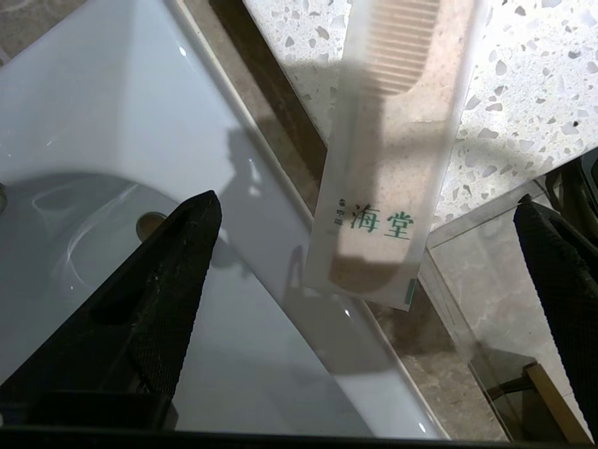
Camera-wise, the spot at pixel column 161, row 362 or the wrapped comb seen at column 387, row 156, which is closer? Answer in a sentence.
Looking at the spot at pixel column 161, row 362 and the wrapped comb seen at column 387, row 156, what sits nearer the lens is the spot at pixel column 161, row 362.
